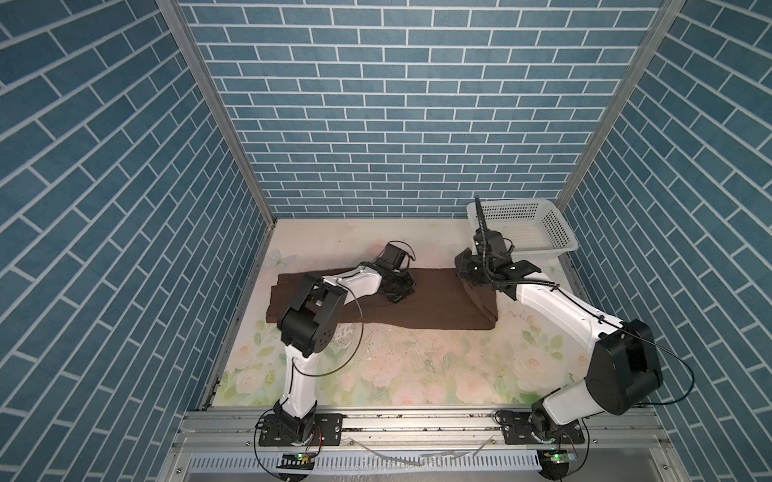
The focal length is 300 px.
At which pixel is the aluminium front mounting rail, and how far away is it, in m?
(233, 429), 0.766 m
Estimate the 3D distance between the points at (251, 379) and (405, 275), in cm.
52.4
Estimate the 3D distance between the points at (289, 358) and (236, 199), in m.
0.680
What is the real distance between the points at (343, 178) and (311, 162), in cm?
12.7
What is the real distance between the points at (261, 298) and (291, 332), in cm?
54.0
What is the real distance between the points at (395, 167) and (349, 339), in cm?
61.1
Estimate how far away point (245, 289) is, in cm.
107.3
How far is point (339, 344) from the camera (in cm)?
89.8
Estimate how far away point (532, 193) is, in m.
1.182
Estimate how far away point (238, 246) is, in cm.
103.5
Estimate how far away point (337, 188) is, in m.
1.157
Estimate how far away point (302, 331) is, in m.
0.531
